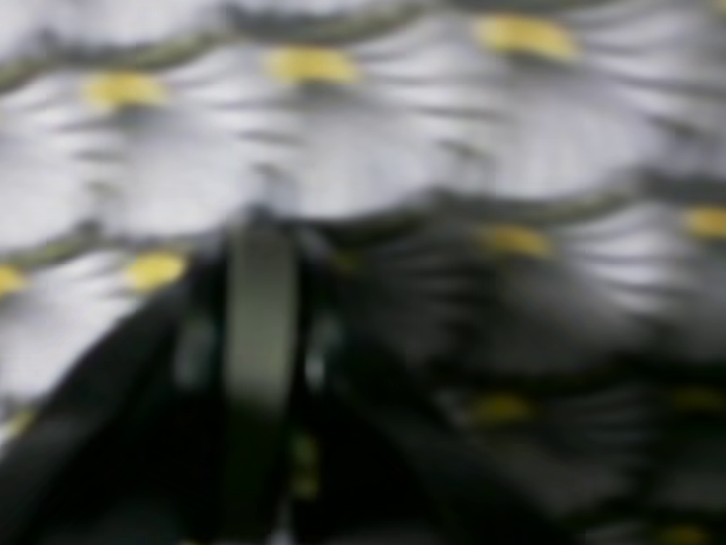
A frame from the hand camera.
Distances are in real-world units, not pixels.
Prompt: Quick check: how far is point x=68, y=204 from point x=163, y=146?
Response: approximately 1.7 cm

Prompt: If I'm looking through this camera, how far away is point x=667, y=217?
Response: approximately 10.2 cm

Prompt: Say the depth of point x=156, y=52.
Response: approximately 9.5 cm

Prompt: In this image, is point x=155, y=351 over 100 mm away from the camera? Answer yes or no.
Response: no

